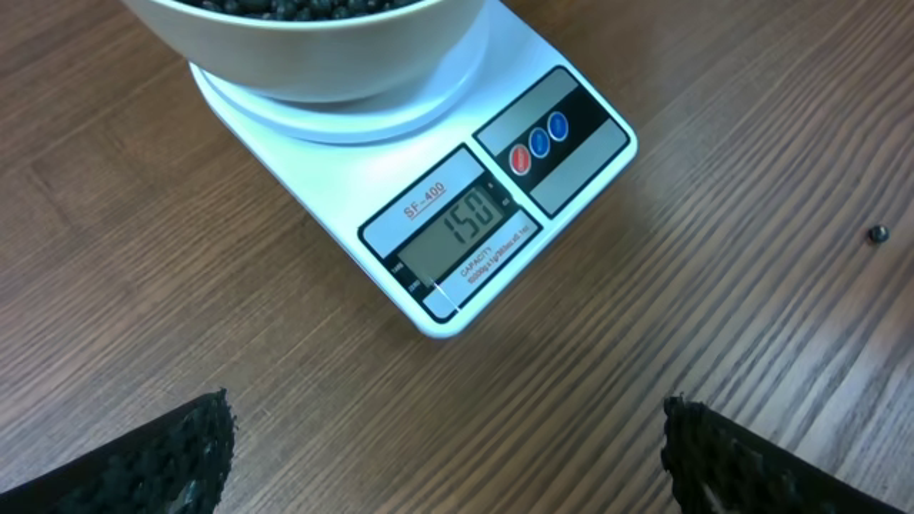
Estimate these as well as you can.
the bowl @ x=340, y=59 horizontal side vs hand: Left
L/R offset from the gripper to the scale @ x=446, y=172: 0.2 inches to the left
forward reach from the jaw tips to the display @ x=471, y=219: 5.0 inches
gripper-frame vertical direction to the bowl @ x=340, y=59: Up
